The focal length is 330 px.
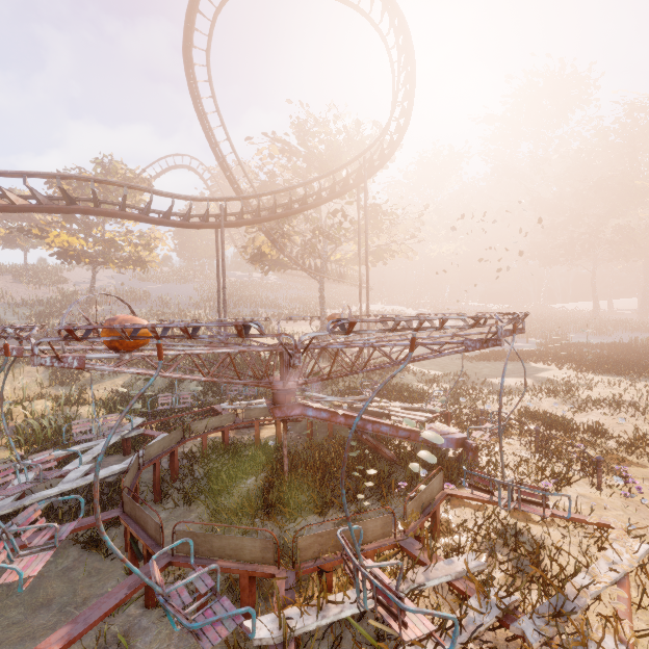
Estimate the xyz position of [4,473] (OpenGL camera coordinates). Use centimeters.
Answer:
(-543, -253, -568)

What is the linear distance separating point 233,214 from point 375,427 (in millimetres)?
14265

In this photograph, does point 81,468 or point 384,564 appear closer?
point 384,564

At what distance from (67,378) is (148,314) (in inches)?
768

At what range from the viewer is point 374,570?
3.66 meters

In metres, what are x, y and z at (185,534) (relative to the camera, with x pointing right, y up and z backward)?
(-1.97, -2.97, -4.74)

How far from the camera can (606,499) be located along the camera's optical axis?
7091 mm

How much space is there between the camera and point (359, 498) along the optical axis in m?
7.21

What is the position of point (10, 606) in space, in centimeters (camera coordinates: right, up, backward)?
(-514, -463, -550)

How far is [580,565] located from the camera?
5.32 meters

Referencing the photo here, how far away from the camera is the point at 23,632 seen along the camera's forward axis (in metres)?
5.00

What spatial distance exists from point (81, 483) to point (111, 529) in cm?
150

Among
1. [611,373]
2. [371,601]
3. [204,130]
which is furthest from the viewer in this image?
[204,130]

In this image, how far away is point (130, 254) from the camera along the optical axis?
107 feet

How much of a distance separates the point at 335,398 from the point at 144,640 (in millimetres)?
8780

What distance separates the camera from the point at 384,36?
18.9m

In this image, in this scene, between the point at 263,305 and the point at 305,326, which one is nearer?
the point at 305,326

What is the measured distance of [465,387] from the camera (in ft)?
51.9

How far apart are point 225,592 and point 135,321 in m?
4.70

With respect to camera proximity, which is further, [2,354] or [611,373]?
[611,373]

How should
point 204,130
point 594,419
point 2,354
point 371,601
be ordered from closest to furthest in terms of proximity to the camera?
point 371,601 → point 2,354 → point 594,419 → point 204,130

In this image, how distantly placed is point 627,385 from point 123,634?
19.2m

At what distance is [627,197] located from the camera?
4501 cm
